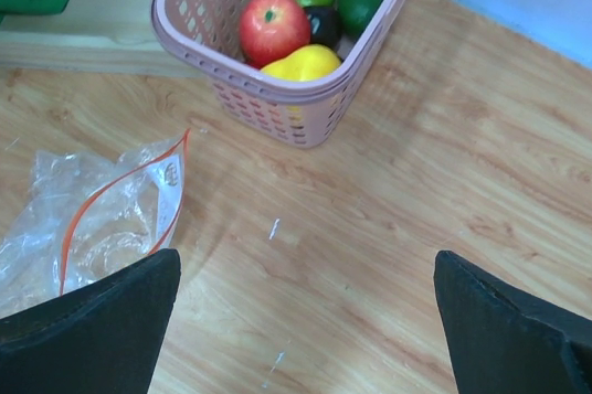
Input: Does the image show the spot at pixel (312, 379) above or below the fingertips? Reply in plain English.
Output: The spot at pixel (312, 379) appears below the fingertips in the image.
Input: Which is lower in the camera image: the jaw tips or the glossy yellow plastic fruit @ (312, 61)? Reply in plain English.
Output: The jaw tips are lower in the camera image.
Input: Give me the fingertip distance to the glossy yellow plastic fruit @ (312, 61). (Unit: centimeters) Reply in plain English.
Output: The separation between the fingertips and the glossy yellow plastic fruit @ (312, 61) measures 32.3 cm.
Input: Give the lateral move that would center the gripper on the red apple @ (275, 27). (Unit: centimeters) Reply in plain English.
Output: Seen from the wrist camera, the red apple @ (275, 27) is offset from the fingertips by 4.6 cm to the left.
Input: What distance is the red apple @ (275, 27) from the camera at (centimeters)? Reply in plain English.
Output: The camera is separated from the red apple @ (275, 27) by 45.1 cm.
